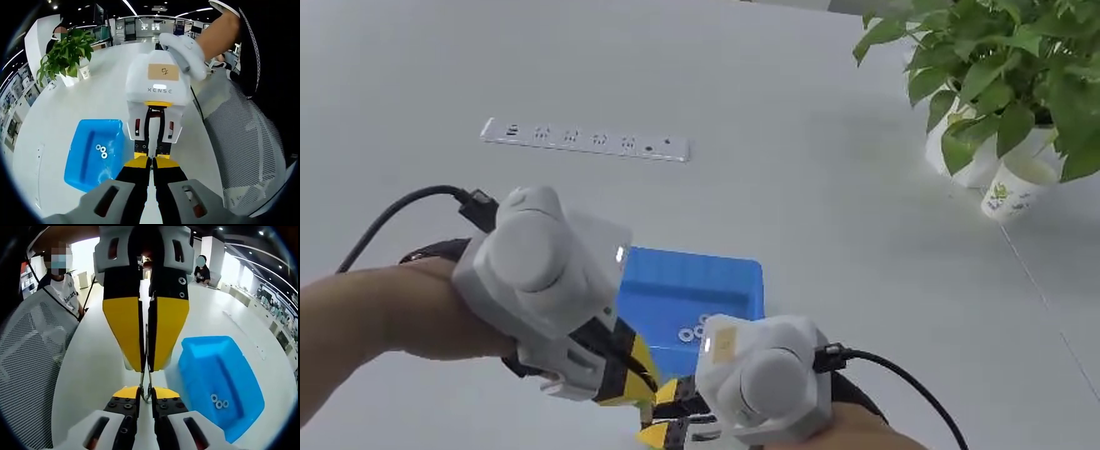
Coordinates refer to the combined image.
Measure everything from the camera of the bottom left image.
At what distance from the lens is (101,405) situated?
11.8 centimetres

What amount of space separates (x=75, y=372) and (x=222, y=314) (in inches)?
20.86

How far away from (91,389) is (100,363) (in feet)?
0.169

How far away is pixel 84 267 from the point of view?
2828mm

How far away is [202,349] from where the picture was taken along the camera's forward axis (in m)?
0.172

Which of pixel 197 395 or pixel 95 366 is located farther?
pixel 95 366

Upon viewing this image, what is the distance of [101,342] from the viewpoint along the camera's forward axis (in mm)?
210

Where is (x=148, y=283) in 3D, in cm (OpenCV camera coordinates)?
(-0.5, -34.2, 59.2)

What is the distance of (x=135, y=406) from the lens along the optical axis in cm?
6.6

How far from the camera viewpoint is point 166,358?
6.4 centimetres

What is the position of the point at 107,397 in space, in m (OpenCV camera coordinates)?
(-0.063, 0.088, 0.129)

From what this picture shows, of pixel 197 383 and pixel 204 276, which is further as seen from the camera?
pixel 204 276

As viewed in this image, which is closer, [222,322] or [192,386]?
[192,386]

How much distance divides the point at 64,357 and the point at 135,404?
7.95 inches

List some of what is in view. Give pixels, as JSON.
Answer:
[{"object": "thin metal tweezers", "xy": [149, 378]}]

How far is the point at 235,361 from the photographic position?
0.147 meters

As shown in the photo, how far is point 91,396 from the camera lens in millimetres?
125

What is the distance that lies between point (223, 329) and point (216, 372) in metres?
0.184
